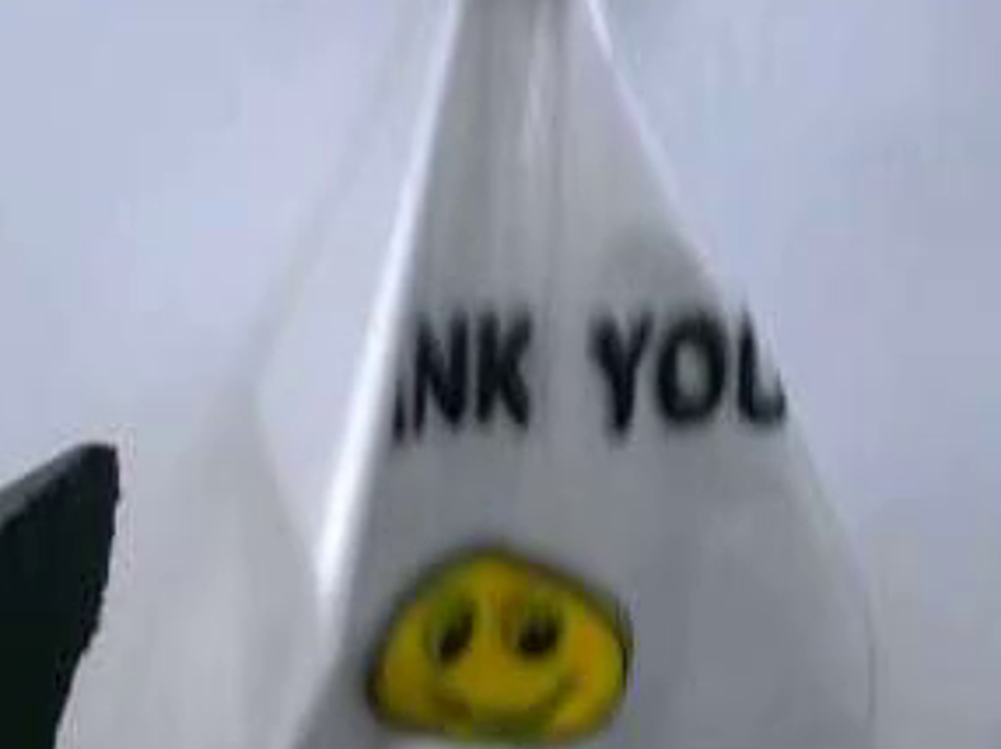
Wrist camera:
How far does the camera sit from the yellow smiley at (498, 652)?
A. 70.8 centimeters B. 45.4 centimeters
B
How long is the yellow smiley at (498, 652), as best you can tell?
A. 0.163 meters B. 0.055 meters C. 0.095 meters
C
